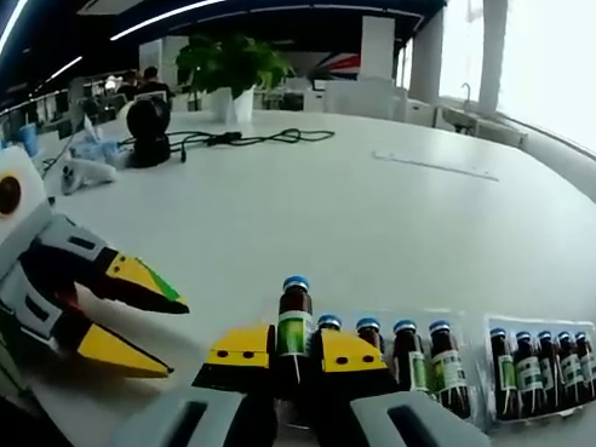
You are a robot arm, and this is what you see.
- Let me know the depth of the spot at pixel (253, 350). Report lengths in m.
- Roughly 0.083m.
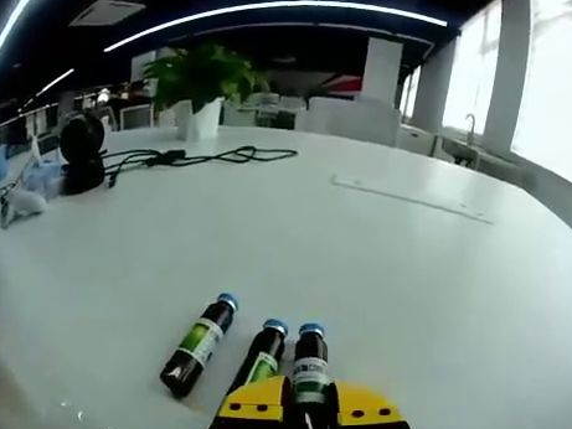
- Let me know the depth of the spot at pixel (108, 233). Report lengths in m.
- Roughly 0.248m.
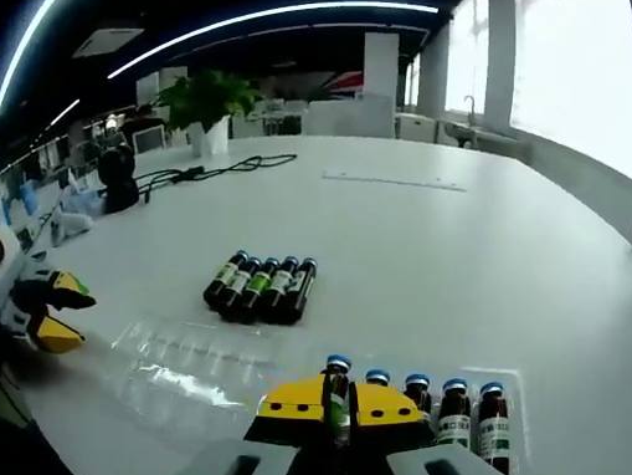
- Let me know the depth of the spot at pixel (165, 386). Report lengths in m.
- Roughly 0.144m.
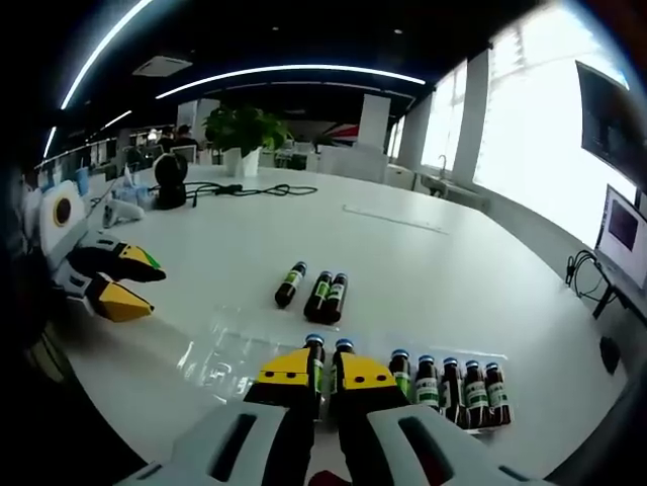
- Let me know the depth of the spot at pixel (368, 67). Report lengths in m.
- Roughly 2.969m.
